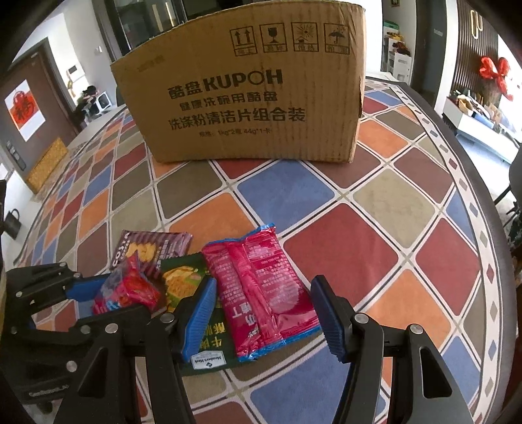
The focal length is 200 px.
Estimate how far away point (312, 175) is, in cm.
18.1
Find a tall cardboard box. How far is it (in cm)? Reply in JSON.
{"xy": [248, 88], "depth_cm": 13.1}
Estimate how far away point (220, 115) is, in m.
0.157
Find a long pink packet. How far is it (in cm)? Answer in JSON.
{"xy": [261, 287], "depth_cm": 11.6}
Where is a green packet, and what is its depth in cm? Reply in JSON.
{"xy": [186, 284], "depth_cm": 12.3}
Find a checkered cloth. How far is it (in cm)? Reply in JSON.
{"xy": [359, 248], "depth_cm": 13.5}
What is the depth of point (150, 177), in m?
0.224
